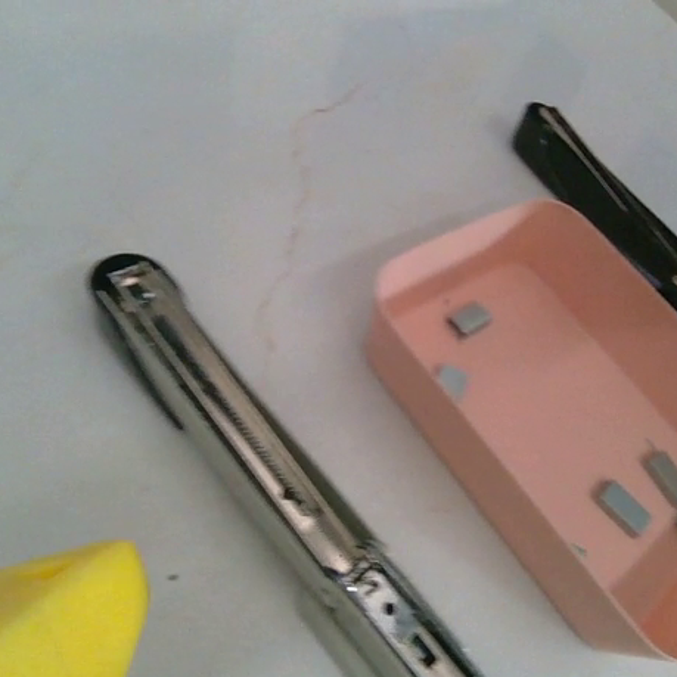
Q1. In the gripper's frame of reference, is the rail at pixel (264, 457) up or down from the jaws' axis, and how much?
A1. down: 4.3 cm

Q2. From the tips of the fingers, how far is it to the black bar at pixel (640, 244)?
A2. 29.3 cm

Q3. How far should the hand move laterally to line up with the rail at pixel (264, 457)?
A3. left: 5.4 cm

